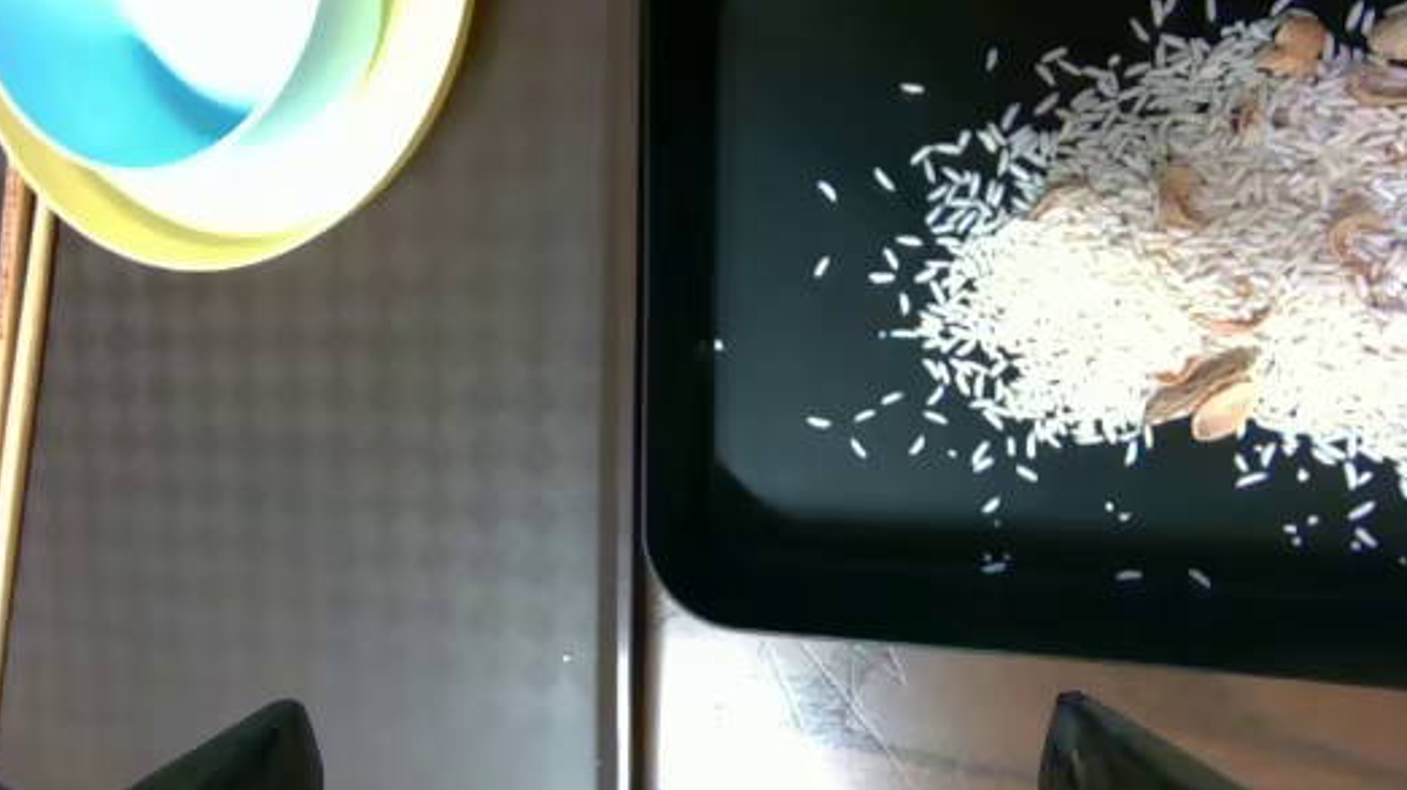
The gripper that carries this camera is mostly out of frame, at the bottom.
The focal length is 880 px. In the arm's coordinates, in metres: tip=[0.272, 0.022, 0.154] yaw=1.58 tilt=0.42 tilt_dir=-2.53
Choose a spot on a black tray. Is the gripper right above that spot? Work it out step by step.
Black tray: pixel (812, 540)
Going straight down, the gripper lands at: (803, 527)
Gap right in the picture ≈ 0.003 m
Gap up in the picture ≈ -0.003 m
Picture right, in the arm's axes = (cos(yaw), sin(yaw)) = (cos(1.58), sin(1.58)) = (-0.009, 1.000)
Picture up, in the arm's axes = (-sin(yaw), cos(yaw)) = (-1.000, -0.009)
Move = gap right × picture right + gap up × picture up = 0.003 × (-0.009, 1.000) + (-0.003) × (-1.000, -0.009) = (0.003, 0.003) m
Target = tip + move = (0.272, 0.022) + (0.003, 0.003) = (0.275, 0.025) m
Length of the move = √(0.003² + 0.003²) = 0.004 m
Lined up (within 0.02 m)? 0.004 < 0.02, so yes
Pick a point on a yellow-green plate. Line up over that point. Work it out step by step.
Yellow-green plate: pixel (219, 246)
Going straight down, the gripper lands at: (803, 527)
Gap right in the picture ≈ -0.187 m
Gap up in the picture ≈ 0.085 m
Picture right, in the arm's axes = (cos(yaw), sin(yaw)) = (cos(1.58), sin(1.58)) = (-0.009, 1.000)
Picture up, in the arm's axes = (-sin(yaw), cos(yaw)) = (-1.000, -0.009)
Move = gap right × picture right + gap up × picture up = -0.187 × (-0.009, 1.000) + 0.085 × (-1.000, -0.009) = (-0.083, -0.188) m
Target = tip + move = (0.272, 0.022) + (-0.083, -0.188) = (0.189, -0.166) m
Length of the move = √((-0.083)² + (-0.188)²) = 0.206 m
Lined up to begin with (within 0.02 m)? 0.206 ≥ 0.02, so no
